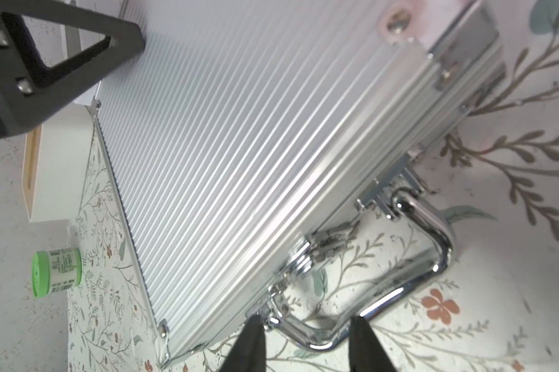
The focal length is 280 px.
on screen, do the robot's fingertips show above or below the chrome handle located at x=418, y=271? below
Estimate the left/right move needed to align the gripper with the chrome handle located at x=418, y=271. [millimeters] right by 52
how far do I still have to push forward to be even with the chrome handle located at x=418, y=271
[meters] 0.038
